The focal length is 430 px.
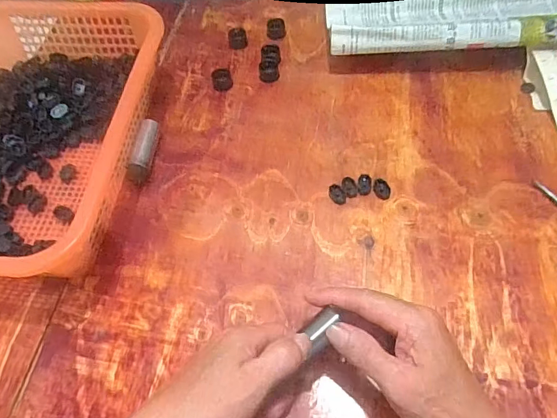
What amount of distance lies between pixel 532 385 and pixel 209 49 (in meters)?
0.52

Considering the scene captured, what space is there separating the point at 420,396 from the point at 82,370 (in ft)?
0.92

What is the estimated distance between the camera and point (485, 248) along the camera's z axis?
1.333 ft

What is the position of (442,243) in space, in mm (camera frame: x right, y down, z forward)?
(157, 33, 412)

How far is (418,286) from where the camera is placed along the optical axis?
1.289ft

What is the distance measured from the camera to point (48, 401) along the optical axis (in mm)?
367

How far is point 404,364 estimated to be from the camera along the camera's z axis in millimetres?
287

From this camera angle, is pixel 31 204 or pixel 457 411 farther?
pixel 31 204

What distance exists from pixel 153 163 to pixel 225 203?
0.10 metres

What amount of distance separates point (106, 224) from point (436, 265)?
1.080 ft

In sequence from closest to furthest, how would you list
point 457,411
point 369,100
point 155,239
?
point 457,411, point 155,239, point 369,100

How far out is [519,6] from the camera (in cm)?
54.3

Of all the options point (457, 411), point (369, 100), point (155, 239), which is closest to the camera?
point (457, 411)

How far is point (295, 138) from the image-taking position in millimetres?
494

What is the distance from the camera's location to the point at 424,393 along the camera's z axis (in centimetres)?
27.8

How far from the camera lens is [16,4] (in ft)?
1.79

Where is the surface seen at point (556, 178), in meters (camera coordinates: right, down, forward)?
(0.282, -0.031, 0.439)

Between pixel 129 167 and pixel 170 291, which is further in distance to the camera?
pixel 129 167

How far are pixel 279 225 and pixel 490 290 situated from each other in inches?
7.98

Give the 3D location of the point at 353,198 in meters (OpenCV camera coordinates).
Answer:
(0.078, -0.011, 0.445)

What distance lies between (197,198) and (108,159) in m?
0.11

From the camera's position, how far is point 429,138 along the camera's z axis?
479 mm
